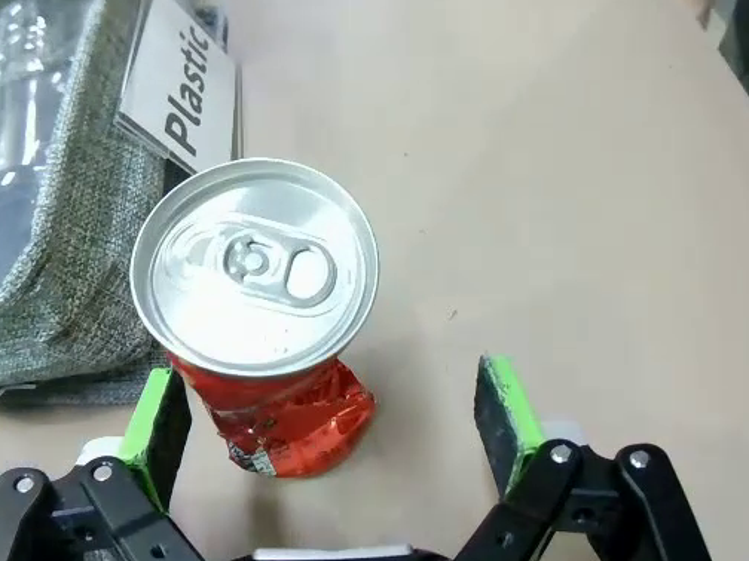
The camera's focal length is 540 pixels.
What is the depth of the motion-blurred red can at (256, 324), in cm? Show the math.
True size ≈ 4.6 cm
Endpoints: (180, 373), (374, 249)
Apparent size = √((374 - 180)² + (373 - 249)²) = 230 px
Distance from the camera = focal length · true size / apparent size = 540 · 4.6 / 230 = 10.8 cm
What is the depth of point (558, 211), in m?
0.224
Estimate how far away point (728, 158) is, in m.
0.213
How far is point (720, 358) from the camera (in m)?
0.171
